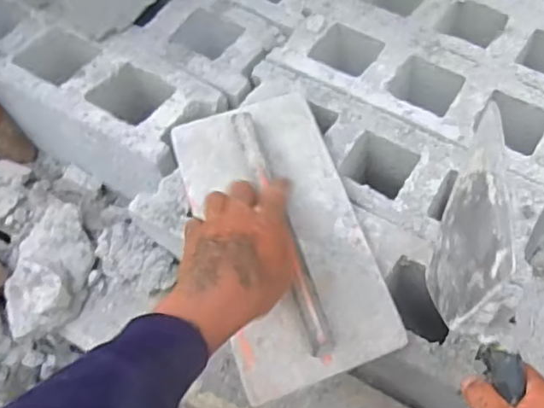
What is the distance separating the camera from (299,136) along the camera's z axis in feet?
2.074

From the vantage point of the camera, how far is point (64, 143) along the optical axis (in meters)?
0.785

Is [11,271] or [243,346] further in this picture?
[11,271]

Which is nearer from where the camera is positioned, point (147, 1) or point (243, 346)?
point (243, 346)

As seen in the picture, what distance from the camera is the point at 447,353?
20.41 inches

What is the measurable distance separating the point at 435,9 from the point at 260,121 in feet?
0.932

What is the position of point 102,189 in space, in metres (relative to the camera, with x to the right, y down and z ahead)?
(-0.216, -0.020, 0.832)

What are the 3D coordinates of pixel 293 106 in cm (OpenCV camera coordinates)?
(2.8, -11.0, 65.0)

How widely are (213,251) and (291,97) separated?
10.78 inches

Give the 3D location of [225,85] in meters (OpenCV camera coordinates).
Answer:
(-0.051, -0.143, 0.712)

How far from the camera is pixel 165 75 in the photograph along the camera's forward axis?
0.726 meters

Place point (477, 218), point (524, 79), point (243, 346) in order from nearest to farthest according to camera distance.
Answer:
point (477, 218)
point (243, 346)
point (524, 79)

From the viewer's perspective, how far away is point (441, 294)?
426 mm

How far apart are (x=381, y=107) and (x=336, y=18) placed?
6.05 inches

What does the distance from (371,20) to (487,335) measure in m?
0.464

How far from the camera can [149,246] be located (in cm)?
69.0

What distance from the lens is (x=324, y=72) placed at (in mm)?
689

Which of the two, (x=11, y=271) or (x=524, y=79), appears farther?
(x=11, y=271)

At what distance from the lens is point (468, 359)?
1.686 ft

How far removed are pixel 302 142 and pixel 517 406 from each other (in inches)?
13.66

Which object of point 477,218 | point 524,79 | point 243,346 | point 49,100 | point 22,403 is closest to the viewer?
point 22,403

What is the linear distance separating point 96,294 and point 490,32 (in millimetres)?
584

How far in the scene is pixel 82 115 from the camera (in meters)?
0.701
